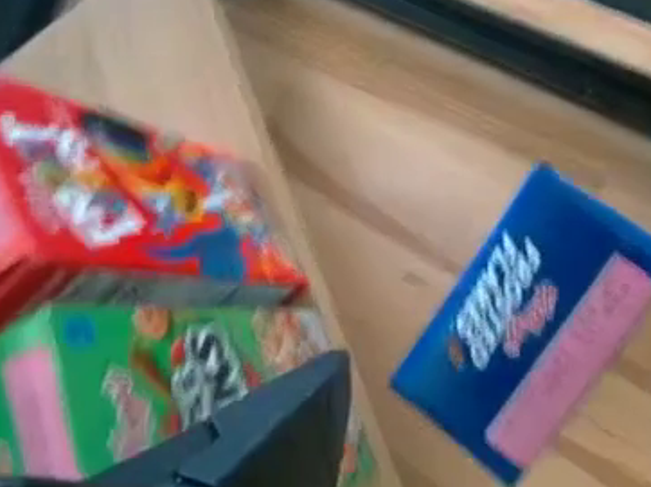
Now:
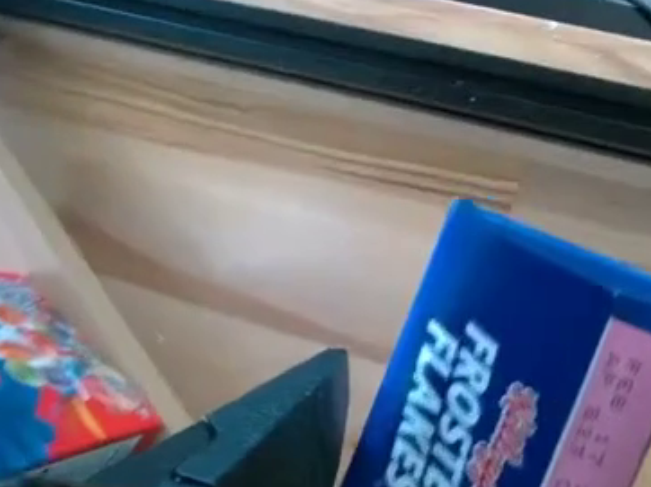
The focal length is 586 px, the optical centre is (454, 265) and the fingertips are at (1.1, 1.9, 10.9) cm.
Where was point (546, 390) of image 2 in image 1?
[564, 290]
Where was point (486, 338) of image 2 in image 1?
[534, 250]
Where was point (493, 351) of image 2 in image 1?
[538, 260]
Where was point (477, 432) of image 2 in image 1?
[516, 308]
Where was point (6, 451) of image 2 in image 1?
[223, 267]
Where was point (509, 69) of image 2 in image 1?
[625, 72]
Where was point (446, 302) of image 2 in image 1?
[517, 226]
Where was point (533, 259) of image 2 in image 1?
[574, 208]
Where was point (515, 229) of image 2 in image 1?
[570, 188]
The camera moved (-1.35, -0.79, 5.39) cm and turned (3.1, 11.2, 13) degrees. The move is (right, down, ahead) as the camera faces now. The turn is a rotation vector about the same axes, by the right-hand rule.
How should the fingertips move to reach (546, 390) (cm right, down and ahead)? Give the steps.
Same point in image 1: (564, 290)
Lens distortion: small
Without the rotation = (564, 290) rotated by (-3.1, -11.2, -13) degrees = (456, 309)
Parallax in x = 456 - 546 = -90 px
Pixels from centre = 456 - 454 = 2 px
Depth = (focal length · move right - pixels from centre · move ahead) / parallax = (586 · (-1.35) - 2 · 5.39) / (-90) = (-791.1 - 10.78) / (-90) = -801.88 / (-90) = 8.9 cm
Right of the camera = (x - centre x) · depth / focal length = (546 - 454) · 8.9 / 586 = 1.4 cm
Down from the camera = (y - centre y) · depth / focal length = (390 - 265) · 8.9 / 586 = 1.9 cm
From the fingertips = (right, down, depth) - fingertips = (1.4, 1.9, 8.9) - (1.1, 1.9, 10.9) = (0.3, 0.0, -2.0) cm
Between the fingers? yes
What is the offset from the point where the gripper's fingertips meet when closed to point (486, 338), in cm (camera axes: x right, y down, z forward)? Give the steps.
Same point in image 1: (534, 250)
Lens distortion: small
Without the rotation = (534, 250) rotated by (-3.1, -11.2, -13) degrees = (418, 277)
Parallax in x = 418 - 486 = -68 px
Pixels from centre = 418 - 454 = -36 px
Depth = (focal length · move right - pixels from centre · move ahead) / parallax = (586 · (-1.35) - (-36) · 5.39) / (-68) = (-791.1 - (-194.04)) / (-68) = -597.06 / (-68) = 8.8 cm
Right of the camera = (x - centre x) · depth / focal length = (486 - 454) · 8.8 / 586 = 0.5 cm
Down from the camera = (y - centre y) · depth / focal length = (338 - 265) · 8.8 / 586 = 1.1 cm
From the fingertips = (right, down, depth) - fingertips = (0.5, 1.1, 8.8) - (1.1, 1.9, 10.9) = (-0.6, -0.8, -2.1) cm
Between the fingers? maybe
